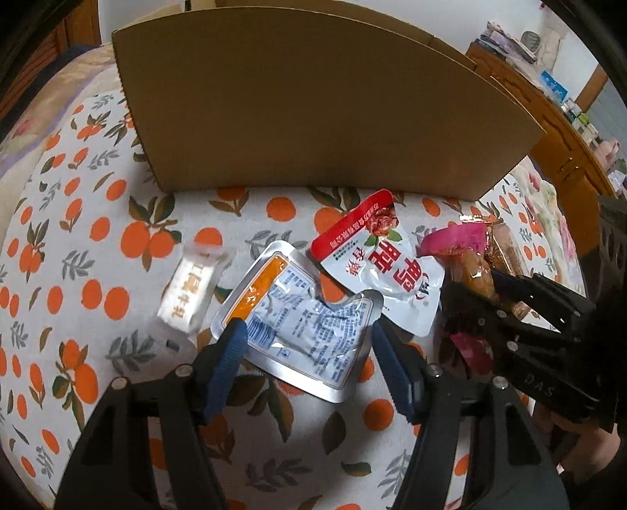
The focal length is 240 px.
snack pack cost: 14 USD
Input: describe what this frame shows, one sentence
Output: Robot grippers are working over a patterned tablecloth with several small packaged items lying in front of an open cardboard box.
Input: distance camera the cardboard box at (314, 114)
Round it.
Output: 11 cm
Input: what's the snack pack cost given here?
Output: The snack pack cost is 14 USD.
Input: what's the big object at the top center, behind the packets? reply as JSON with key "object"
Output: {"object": "cardboard box"}
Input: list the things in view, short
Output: There's a cardboard box, a few small packets, black grippers, a fruit-print tablecloth, part of a hand and a wooden cabinet.
